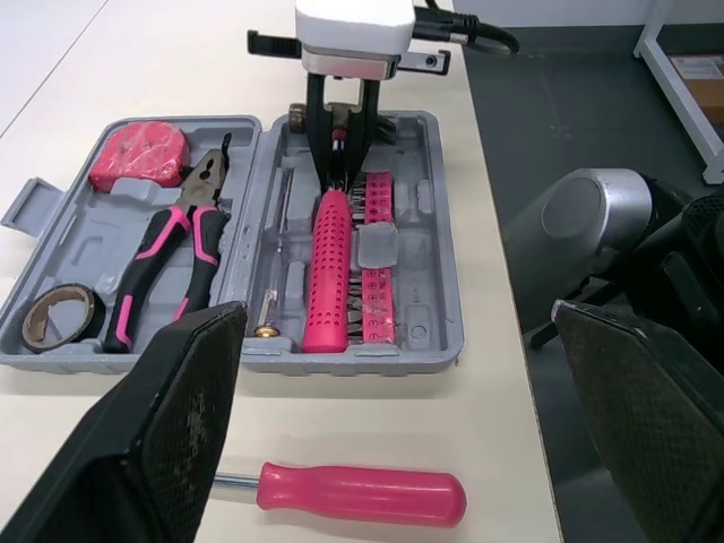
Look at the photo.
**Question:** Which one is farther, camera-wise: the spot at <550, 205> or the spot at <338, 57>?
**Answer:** The spot at <550, 205>

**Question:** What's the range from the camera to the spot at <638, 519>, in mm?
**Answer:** 72mm

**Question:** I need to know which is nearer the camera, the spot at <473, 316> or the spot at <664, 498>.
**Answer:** The spot at <664, 498>

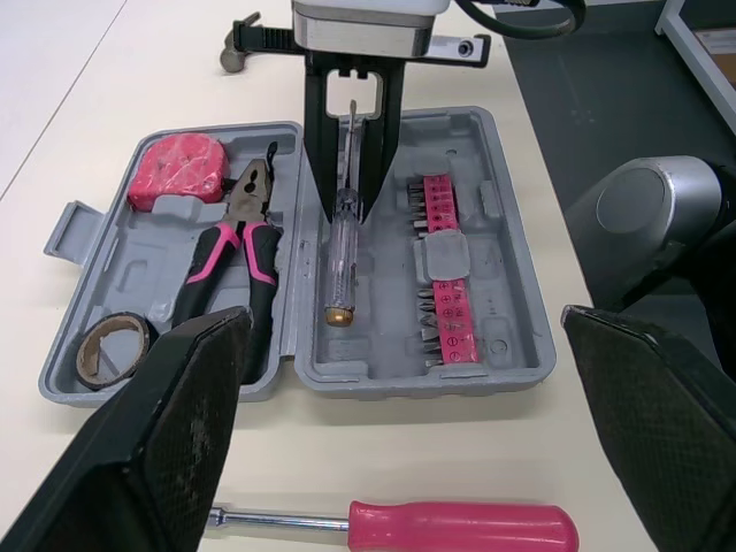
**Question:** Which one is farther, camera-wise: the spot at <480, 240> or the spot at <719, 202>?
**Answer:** The spot at <719, 202>

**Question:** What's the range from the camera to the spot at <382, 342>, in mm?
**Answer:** 223mm

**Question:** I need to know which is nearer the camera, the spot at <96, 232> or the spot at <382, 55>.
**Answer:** The spot at <382, 55>

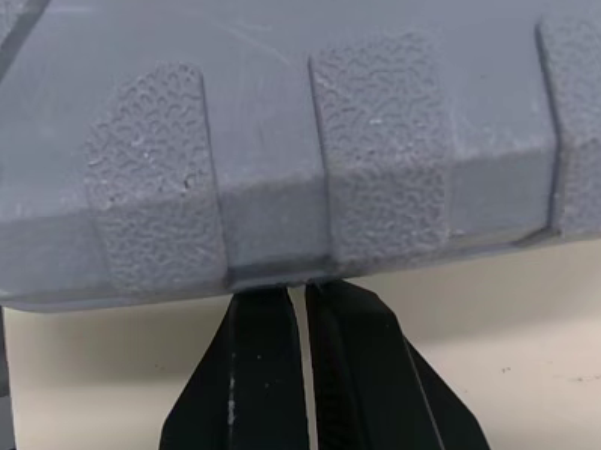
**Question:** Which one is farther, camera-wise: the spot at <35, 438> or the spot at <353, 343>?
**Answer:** The spot at <35, 438>

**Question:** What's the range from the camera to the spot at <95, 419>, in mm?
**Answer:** 97mm

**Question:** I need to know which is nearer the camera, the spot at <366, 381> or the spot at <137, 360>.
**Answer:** The spot at <366, 381>

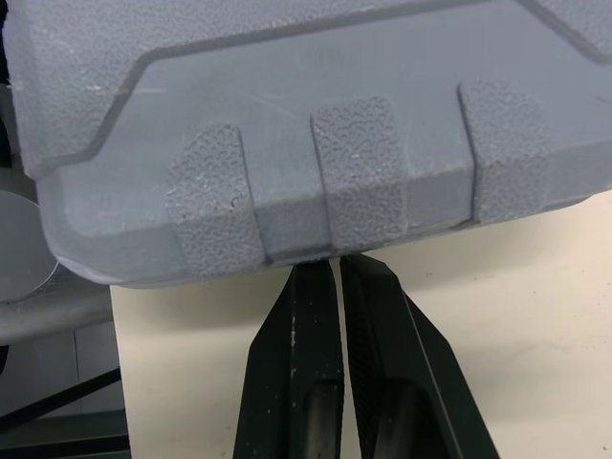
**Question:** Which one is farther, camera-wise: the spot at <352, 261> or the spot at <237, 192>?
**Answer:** The spot at <352, 261>

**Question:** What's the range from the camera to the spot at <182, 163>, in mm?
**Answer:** 63mm

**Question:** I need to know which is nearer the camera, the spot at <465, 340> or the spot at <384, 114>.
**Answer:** The spot at <384, 114>

